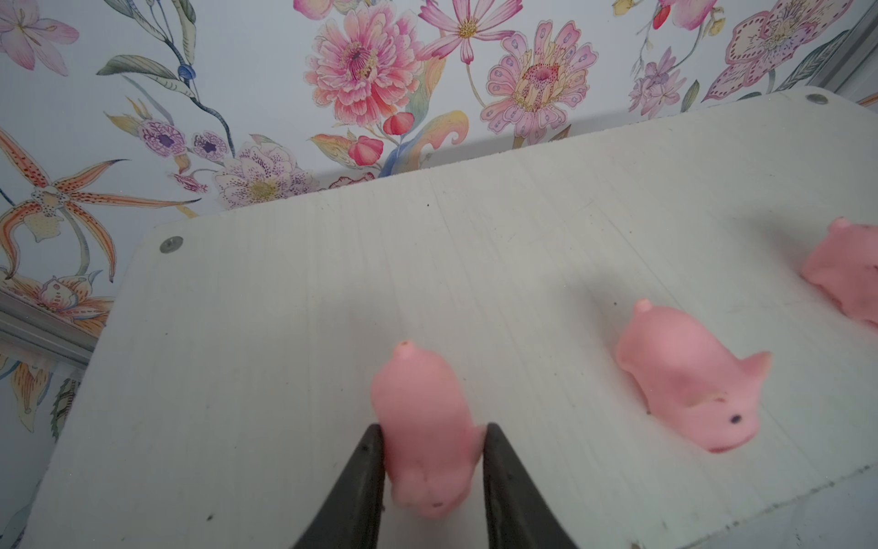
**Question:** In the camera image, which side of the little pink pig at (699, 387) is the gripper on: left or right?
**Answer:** Left

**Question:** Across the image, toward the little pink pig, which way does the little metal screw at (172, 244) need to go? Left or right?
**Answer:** Right

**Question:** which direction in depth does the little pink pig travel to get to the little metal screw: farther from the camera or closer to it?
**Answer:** Farther

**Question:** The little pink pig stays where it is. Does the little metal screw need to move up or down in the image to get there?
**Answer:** Down

